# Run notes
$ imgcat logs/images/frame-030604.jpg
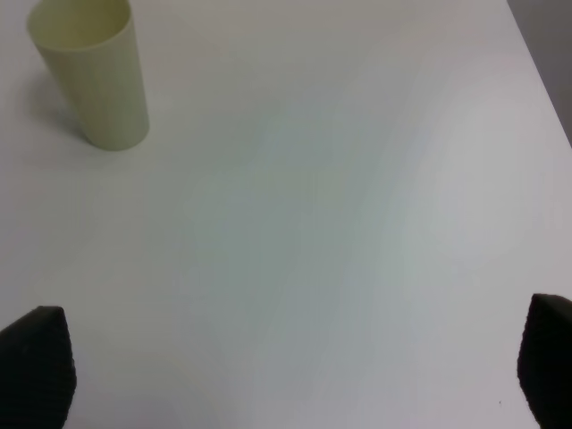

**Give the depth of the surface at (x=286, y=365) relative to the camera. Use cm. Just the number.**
35.8

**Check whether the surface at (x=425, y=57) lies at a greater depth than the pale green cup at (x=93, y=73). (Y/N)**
Y

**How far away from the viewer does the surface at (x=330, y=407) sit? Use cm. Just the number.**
34.3

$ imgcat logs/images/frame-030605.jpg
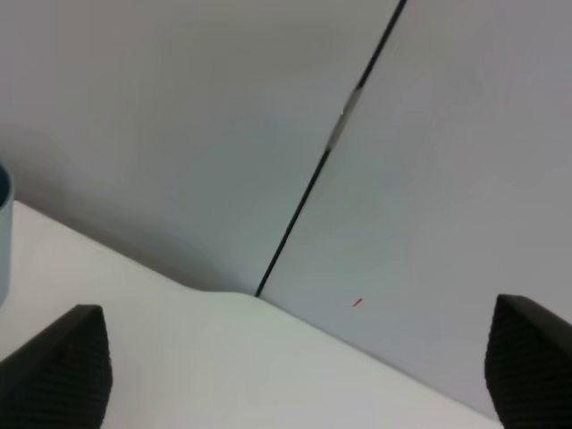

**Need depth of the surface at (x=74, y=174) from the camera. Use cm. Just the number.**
46.8

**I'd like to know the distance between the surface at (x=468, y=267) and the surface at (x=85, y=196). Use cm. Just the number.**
32.4

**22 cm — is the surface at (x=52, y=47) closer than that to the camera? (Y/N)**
N

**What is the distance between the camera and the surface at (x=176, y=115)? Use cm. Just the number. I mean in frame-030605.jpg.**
40.2

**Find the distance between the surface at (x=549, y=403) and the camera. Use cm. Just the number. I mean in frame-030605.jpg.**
10.0

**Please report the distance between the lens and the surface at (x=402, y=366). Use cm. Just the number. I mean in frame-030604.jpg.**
36.3

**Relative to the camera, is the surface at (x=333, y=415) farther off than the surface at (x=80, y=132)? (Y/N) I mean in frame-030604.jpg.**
N

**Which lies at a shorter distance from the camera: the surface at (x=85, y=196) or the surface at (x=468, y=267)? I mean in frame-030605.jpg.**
surface at (x=468, y=267)

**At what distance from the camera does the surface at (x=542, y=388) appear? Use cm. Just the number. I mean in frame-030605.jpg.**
10.1

